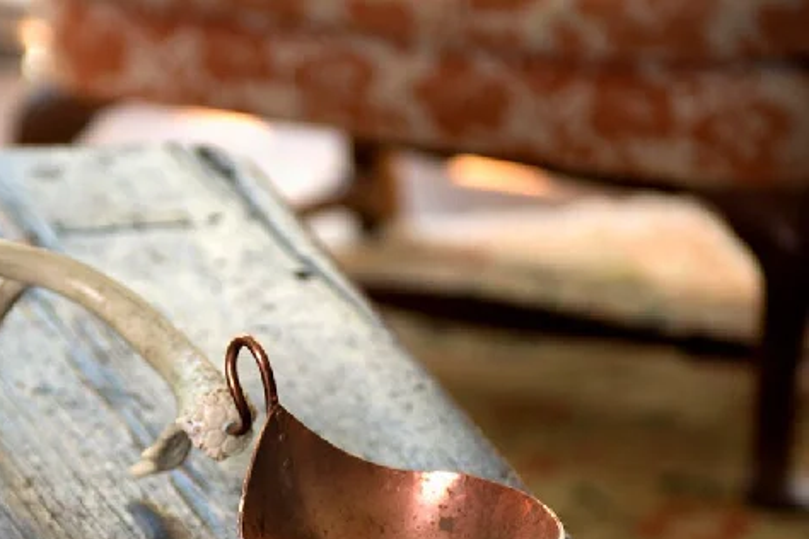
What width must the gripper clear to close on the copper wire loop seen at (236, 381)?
Around 0.02 m, I'd say.
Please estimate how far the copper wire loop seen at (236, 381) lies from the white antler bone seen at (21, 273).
About 0.14 m.
